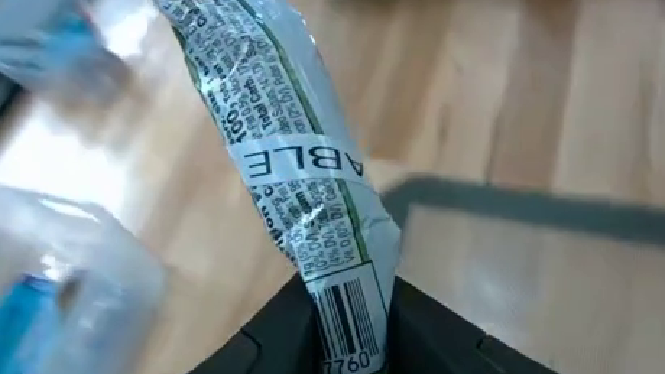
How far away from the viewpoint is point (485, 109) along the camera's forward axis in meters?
0.35

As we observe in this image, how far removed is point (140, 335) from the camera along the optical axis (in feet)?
1.07

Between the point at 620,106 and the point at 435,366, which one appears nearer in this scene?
the point at 435,366

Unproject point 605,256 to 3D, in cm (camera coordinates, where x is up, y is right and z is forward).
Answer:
(-4.2, 16.2, 28.1)

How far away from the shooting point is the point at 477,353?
67mm

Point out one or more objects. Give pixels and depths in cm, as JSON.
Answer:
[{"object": "white-and-green granola bar", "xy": [279, 142], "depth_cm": 9.1}]

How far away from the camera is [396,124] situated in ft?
1.21

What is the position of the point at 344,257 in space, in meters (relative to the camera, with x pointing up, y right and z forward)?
(-0.013, 0.002, 0.086)

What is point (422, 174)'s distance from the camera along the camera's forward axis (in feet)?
1.11

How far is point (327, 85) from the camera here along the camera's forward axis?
10.2 centimetres

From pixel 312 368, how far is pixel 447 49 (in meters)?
0.36

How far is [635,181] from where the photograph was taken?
301 millimetres

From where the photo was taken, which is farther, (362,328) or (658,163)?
(658,163)

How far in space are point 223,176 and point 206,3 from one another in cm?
29.5

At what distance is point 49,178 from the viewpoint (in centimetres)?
43.4

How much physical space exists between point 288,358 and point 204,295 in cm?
28.7

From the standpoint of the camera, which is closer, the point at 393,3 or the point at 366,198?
the point at 366,198

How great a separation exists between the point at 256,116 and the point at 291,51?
0.02 m
